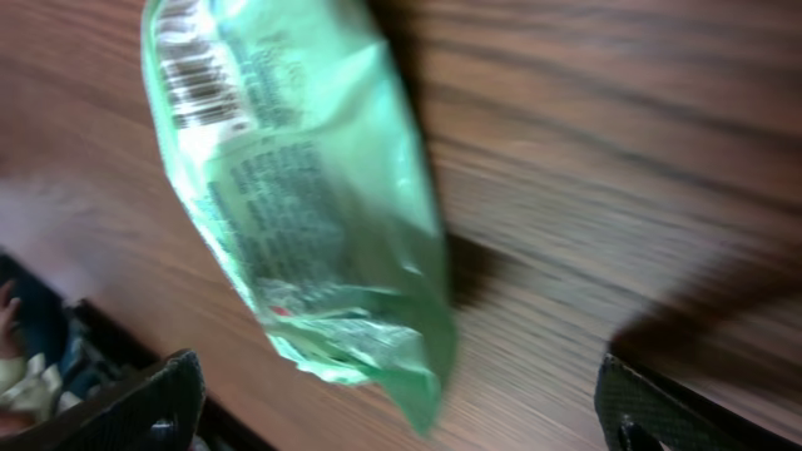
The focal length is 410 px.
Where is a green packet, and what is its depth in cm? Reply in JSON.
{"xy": [288, 132], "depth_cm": 8.2}
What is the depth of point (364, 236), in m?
0.093
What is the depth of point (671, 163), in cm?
6.9
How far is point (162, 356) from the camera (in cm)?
37.6
